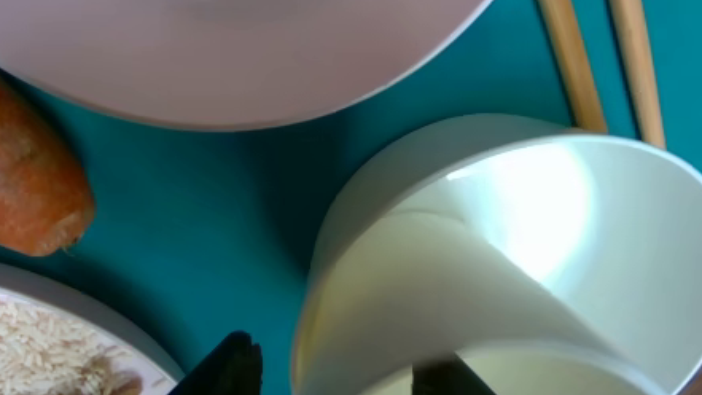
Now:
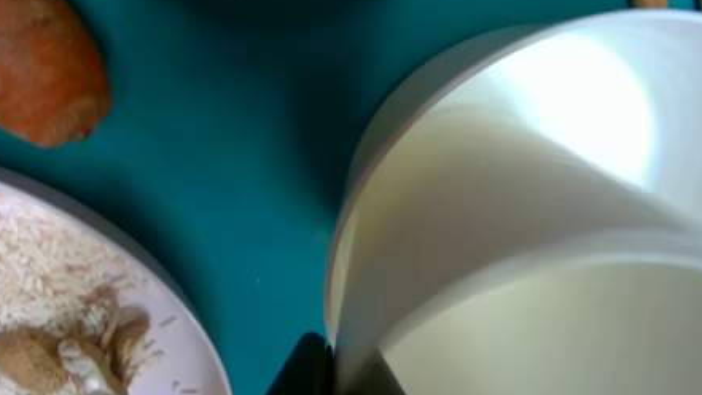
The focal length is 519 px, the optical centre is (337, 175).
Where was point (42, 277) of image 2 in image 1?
[41, 354]
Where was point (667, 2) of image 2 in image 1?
[596, 90]
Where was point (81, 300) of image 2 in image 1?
[78, 370]
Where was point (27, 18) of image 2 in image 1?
[16, 154]
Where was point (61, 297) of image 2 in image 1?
[59, 369]
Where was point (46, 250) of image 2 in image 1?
[44, 330]
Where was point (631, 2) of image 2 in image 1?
[564, 87]
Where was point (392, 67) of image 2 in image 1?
[349, 156]
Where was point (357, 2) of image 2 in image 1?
hidden
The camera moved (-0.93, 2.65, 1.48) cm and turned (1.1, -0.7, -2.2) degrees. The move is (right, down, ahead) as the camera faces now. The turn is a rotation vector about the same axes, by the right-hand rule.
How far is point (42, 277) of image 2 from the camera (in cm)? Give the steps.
Match in image 1: (41, 354)
Lens distortion: small
With the camera's turn undone = (41, 354) rotated by (-1.1, 0.7, 2.2) degrees = (41, 353)
Parallax in y = 353 - 277 = 76 px
Pixels from centre = 353 - 175 = 178 px
Depth = (focal length × move down - pixels from centre × move ahead) / parallax = (519 × 2.65 - 178 × 1.48) / 76 = (1375.35 - 263.44) / 76 = 1111.91 / 76 = 14.6 cm
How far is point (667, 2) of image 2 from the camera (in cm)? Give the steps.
Match in image 1: (596, 90)
Lens distortion: small
With the camera's turn undone = (596, 90) rotated by (-1.1, 0.7, 2.2) degrees = (606, 110)
Parallax in y = 110 - 2 = 108 px
Pixels from centre = 110 - 175 = -65 px
Depth = (focal length × move down - pixels from centre × move ahead) / parallax = (519 × 2.65 - (-65) × 1.48) / 108 = (1375.35 - (-96.2)) / 108 = 1471.55 / 108 = 13.6 cm
